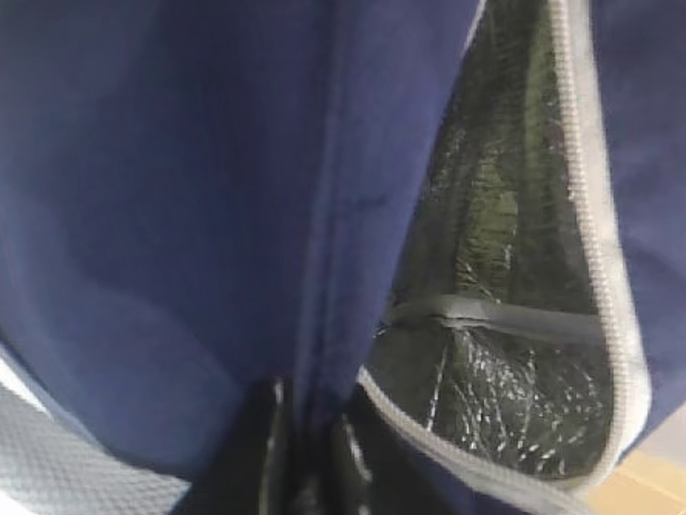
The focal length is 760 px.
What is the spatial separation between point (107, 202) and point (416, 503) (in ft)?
0.25

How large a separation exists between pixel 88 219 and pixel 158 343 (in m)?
0.03

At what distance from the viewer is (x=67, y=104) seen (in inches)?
5.06

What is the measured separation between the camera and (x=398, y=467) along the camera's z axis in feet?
0.30

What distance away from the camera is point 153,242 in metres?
0.13

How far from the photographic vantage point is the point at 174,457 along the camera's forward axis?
129 millimetres

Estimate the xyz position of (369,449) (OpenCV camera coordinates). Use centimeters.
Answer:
(0.3, 2.4, 9.6)

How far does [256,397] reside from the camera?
110 millimetres

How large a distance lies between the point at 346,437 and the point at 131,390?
0.159 ft

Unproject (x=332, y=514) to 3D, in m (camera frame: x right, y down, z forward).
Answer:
(-0.001, 0.032, 0.095)

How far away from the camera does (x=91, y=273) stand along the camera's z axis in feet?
0.42

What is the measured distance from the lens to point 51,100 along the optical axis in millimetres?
128

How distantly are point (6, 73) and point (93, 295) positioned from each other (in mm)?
41

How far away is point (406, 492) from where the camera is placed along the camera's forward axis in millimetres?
86

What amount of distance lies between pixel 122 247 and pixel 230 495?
0.06 meters

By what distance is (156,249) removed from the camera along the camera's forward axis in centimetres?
13.0

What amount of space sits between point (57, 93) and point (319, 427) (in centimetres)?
7.3

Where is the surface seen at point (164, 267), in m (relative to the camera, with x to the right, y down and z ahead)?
(-0.031, 0.002, 0.130)
